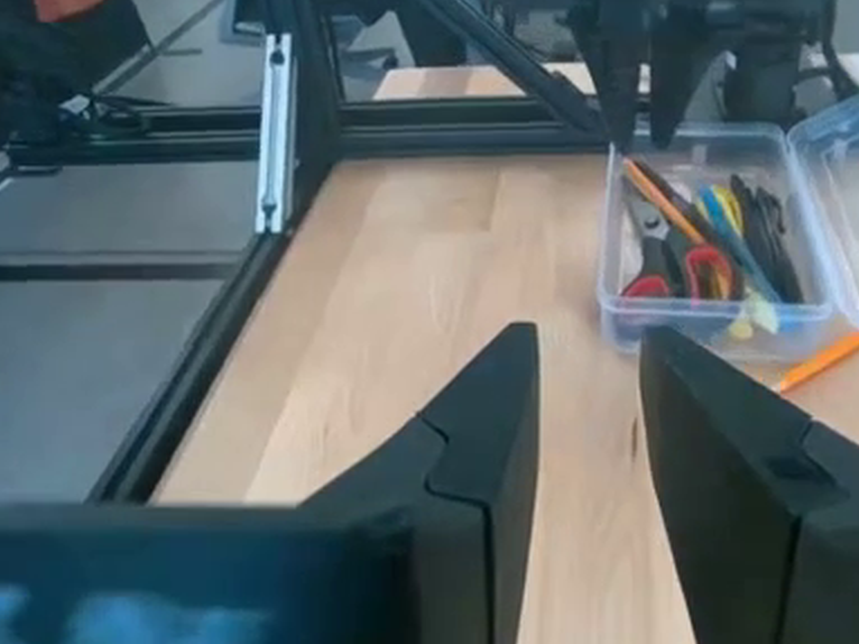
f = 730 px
| the orange pencil seen at x=826, y=360 camera distance | 389 millimeters |
| gripper lateral delta to the orange pencil seen at x=826, y=360 | Right by 149 millimeters |
